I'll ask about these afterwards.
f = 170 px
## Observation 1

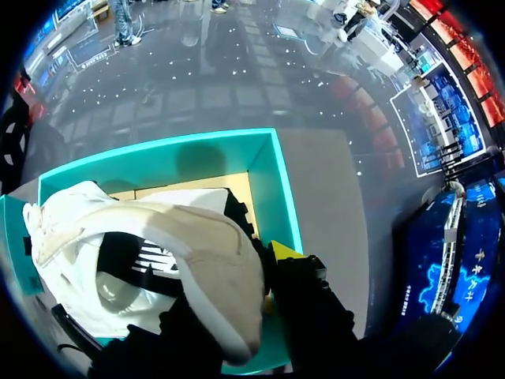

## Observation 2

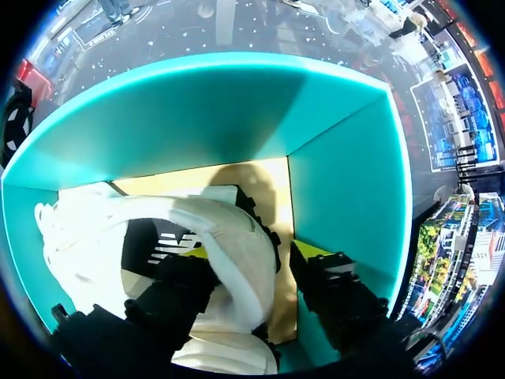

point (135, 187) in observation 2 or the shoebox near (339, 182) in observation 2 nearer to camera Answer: The shoebox near (339, 182) in observation 2.
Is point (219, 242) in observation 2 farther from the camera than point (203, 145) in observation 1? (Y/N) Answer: N.
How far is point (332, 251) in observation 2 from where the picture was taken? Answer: 10.8 centimeters.
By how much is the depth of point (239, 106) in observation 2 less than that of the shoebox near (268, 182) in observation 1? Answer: 14.2 centimeters.
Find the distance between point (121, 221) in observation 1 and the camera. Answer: 6.1 centimeters.
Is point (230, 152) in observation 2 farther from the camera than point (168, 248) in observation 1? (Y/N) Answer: Y.
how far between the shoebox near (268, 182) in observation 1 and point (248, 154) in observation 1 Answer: 4.8 centimeters.
